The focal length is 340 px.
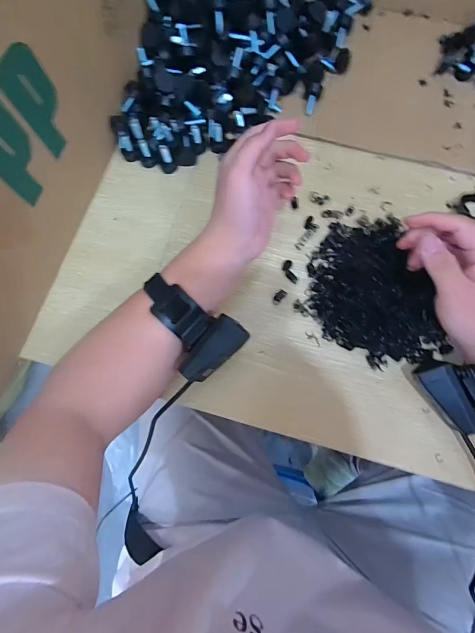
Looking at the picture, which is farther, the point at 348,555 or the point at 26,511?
the point at 348,555

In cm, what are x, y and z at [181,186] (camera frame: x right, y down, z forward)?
(-7.0, -16.1, 41.8)

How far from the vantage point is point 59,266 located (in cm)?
39.0

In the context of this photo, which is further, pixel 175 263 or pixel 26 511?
pixel 175 263

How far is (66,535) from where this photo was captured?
0.720 feet

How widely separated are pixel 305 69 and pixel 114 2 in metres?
0.235

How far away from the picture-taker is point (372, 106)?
1.456 ft

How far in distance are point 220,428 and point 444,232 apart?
0.373 m

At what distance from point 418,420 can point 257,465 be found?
24.6 cm

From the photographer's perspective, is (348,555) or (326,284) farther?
(348,555)

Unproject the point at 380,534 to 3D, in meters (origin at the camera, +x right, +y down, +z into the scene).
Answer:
(0.188, 0.286, 0.465)

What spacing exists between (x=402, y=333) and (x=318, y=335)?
8.7 centimetres

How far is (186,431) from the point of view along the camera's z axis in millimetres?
485

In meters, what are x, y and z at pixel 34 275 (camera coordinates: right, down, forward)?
(-0.223, -0.046, 0.371)

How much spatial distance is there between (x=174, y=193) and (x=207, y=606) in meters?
0.394

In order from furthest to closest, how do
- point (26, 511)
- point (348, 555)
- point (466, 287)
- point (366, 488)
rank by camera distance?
1. point (366, 488)
2. point (348, 555)
3. point (466, 287)
4. point (26, 511)

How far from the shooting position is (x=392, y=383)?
0.363 m

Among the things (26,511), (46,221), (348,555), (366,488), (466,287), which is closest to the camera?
(26,511)

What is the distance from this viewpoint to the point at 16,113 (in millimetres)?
274

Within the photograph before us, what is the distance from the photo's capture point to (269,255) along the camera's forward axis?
39.3cm

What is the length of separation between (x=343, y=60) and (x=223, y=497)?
1.974 ft

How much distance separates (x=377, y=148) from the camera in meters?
0.432

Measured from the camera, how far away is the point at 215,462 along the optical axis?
19.14 inches
